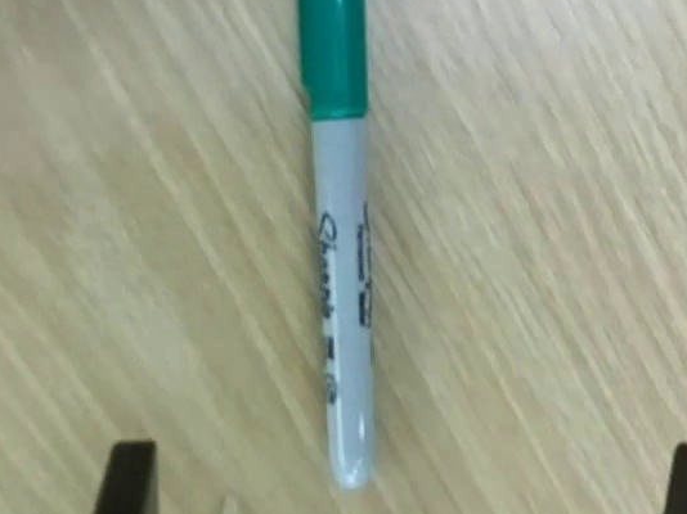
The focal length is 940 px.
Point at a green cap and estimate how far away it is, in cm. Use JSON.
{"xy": [329, 28], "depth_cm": 20.3}
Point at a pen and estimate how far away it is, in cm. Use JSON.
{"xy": [353, 427], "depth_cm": 22.4}
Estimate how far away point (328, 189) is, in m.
0.21
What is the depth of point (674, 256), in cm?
21.9
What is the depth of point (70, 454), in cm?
23.4
